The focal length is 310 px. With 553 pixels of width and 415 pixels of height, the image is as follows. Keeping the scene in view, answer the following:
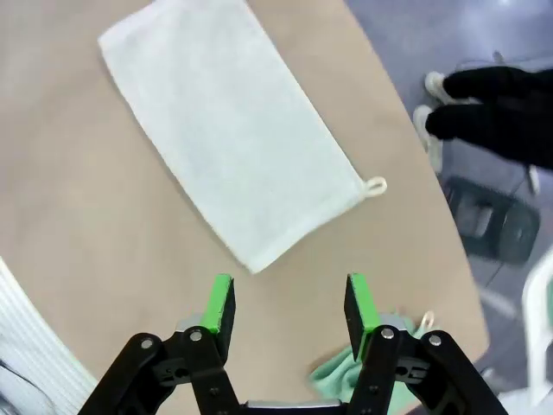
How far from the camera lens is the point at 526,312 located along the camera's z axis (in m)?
0.495

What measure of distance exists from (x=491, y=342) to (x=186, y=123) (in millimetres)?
2189

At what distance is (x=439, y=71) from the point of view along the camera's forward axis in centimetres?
127.0

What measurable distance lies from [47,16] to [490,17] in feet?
6.594

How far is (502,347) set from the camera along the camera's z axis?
1.645 metres

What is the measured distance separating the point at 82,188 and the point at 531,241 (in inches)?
58.76

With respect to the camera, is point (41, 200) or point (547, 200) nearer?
point (41, 200)

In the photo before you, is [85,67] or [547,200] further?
[547,200]

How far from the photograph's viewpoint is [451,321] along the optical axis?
443 millimetres

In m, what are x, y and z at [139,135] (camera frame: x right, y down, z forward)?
(-0.160, -0.091, 0.331)

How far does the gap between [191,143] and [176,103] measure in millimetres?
50

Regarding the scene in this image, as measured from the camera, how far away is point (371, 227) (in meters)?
0.391

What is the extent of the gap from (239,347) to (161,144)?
27.8 centimetres

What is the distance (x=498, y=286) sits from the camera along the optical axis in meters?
1.567

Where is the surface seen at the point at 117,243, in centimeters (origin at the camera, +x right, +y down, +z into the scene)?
(-19.8, 3.6, 35.0)

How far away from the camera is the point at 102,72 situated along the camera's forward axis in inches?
12.16

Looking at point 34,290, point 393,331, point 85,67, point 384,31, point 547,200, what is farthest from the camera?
point 547,200

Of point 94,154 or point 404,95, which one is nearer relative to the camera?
point 94,154

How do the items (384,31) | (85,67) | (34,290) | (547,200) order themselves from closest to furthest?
(85,67) < (34,290) < (384,31) < (547,200)

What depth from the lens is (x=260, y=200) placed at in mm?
364

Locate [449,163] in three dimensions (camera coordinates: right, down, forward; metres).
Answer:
(0.853, -0.248, 1.383)

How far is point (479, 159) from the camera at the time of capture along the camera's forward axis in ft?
4.613

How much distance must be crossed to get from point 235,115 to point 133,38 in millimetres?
163
